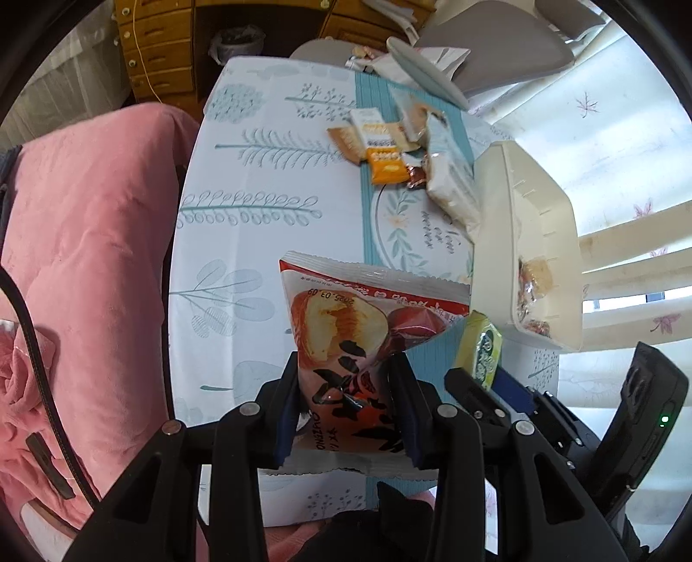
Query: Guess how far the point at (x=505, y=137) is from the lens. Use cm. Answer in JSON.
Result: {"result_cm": 47.2}
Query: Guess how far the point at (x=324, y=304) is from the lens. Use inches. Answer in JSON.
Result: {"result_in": 3.9}
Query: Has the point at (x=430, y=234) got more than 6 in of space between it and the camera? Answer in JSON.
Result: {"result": true}
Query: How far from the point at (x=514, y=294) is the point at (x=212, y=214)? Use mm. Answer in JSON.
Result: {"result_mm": 344}
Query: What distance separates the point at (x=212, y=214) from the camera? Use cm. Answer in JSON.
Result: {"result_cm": 25.1}
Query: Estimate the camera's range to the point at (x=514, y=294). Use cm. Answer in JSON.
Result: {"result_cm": 25.8}
